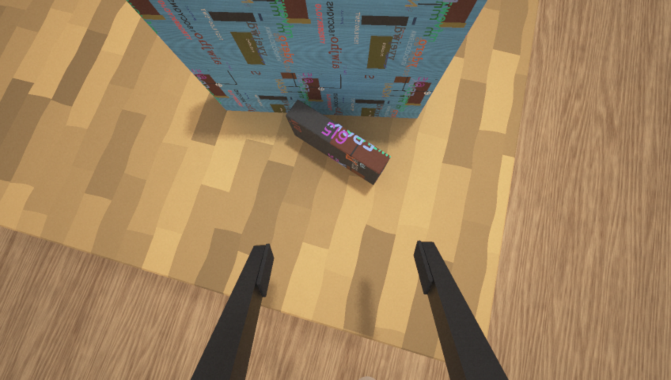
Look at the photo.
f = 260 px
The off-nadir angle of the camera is 11 degrees.
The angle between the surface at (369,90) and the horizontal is 90 degrees.
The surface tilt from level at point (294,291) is 0 degrees.
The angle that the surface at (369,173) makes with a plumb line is 0 degrees.
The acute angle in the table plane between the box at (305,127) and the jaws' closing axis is 35 degrees.
